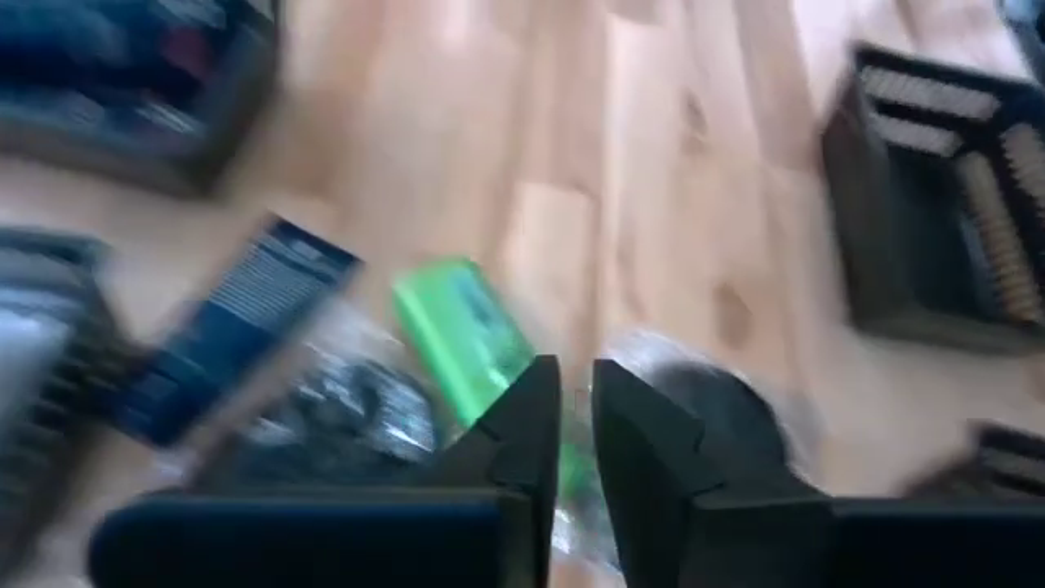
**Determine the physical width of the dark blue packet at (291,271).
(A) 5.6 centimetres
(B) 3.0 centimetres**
B

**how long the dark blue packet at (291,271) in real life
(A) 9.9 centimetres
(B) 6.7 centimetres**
A

